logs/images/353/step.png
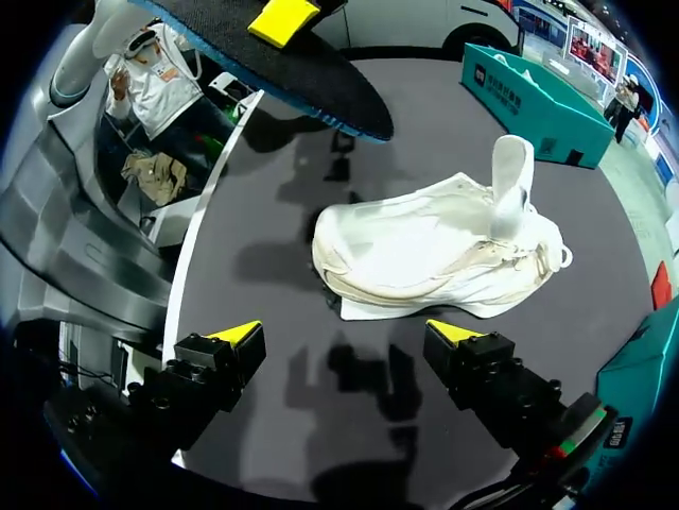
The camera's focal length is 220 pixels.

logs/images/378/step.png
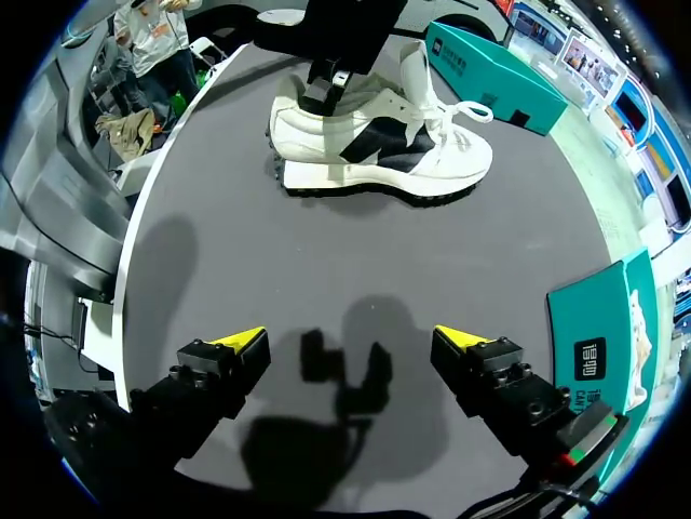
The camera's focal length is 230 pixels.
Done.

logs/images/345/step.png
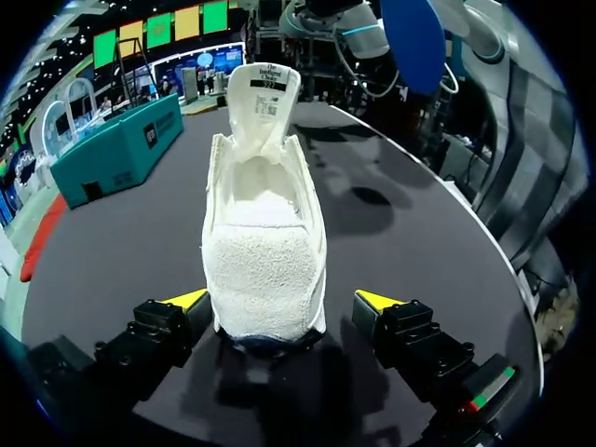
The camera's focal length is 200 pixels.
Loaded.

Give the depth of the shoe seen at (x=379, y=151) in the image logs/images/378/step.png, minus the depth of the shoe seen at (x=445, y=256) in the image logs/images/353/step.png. 72 mm.
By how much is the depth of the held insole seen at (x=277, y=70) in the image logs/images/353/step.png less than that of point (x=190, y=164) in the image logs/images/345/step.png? 288 mm.
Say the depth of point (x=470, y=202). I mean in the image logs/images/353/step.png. 159 mm.
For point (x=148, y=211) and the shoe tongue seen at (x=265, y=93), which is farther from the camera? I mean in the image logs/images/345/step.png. Point (x=148, y=211).
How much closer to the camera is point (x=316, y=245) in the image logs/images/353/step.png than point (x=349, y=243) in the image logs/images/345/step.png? 52 mm.
